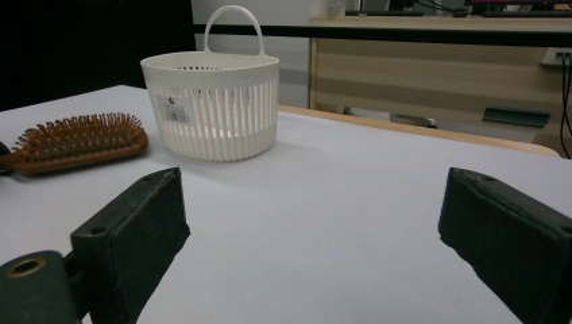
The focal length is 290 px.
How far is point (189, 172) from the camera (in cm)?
30.6
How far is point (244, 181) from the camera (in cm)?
28.9
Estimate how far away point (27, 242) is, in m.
0.212
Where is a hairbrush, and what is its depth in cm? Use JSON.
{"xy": [74, 142], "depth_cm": 30.8}
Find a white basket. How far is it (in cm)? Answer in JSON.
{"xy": [213, 89], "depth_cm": 28.3}
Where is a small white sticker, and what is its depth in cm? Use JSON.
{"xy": [176, 108], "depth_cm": 30.0}
